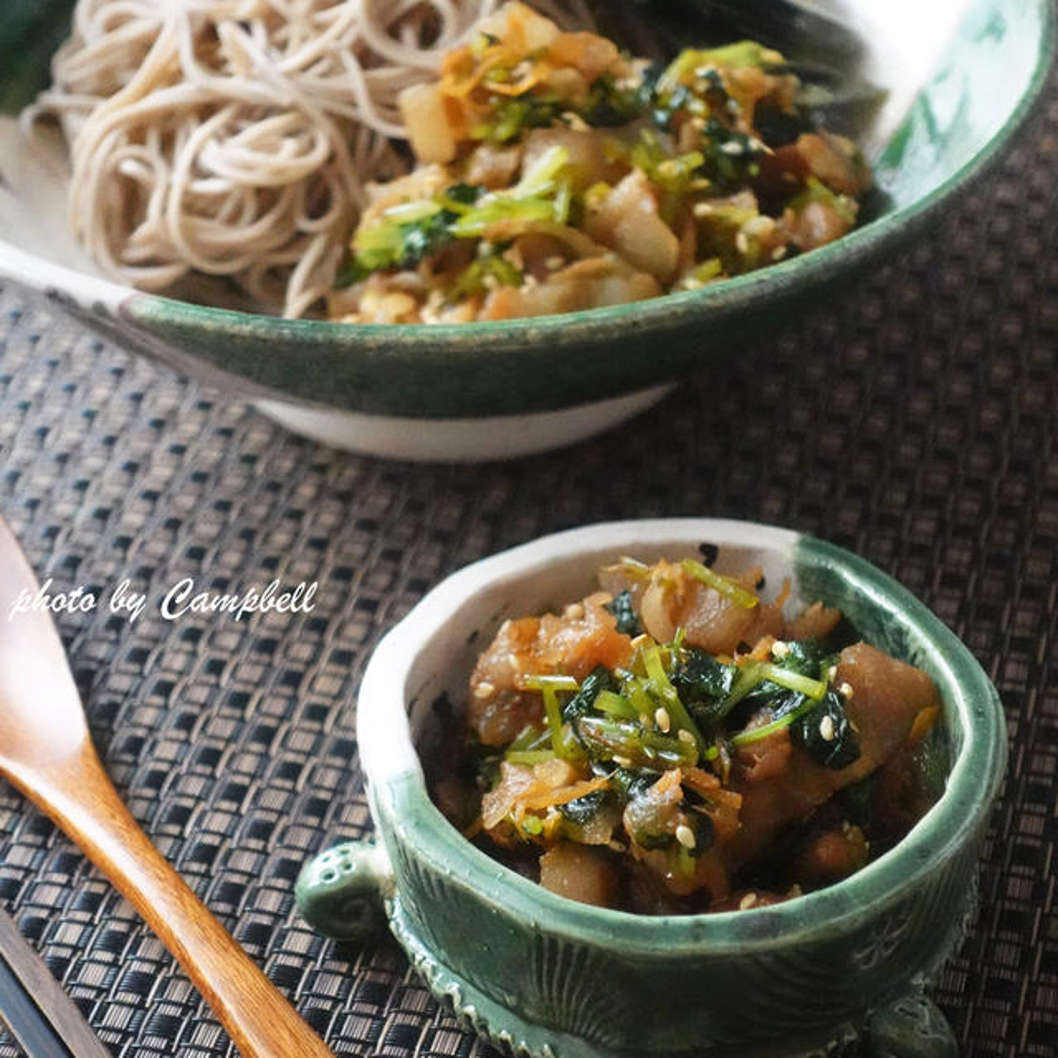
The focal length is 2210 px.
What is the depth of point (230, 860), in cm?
36.3
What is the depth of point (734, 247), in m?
0.418
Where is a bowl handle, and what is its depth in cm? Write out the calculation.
Pixel: (346, 890)
Endpoints: (316, 928), (379, 845)
Apparent size = √((379 - 316)² + (928 - 845)²) = 104 px
Physical size ≈ 1.6 cm
Distance from the camera = focal length · physical size / apparent size = 2210 · 1.6 / 104 = 34.0 cm
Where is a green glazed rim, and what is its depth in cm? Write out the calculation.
Pixel: (691, 931)
Endpoints: (364, 757), (1004, 752)
Apparent size = √((1004 - 364)² + (757 - 752)²) = 640 px
Physical size ≈ 9.1 cm
Distance from the camera = focal length · physical size / apparent size = 2210 · 9.1 / 640 = 31.4 cm
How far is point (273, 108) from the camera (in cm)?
48.1
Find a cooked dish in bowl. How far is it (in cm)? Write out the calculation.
Pixel: (691, 746)
Endpoints: (438, 761), (944, 746)
Apparent size = √((944 - 438)² + (761 - 746)²) = 506 px
Physical size ≈ 7.4 cm
Distance from the camera = focal length · physical size / apparent size = 2210 · 7.4 / 506 = 32.3 cm
